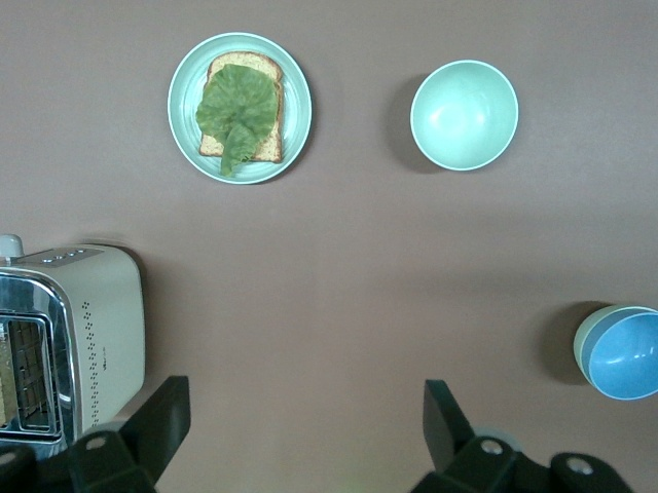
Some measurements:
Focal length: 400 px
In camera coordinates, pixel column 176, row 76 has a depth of 54.1 cm.
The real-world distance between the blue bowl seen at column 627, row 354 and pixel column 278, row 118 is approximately 61.1 cm.
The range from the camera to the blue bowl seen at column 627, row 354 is 58.4 cm.
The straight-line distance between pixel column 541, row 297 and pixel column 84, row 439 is 62.1 cm.
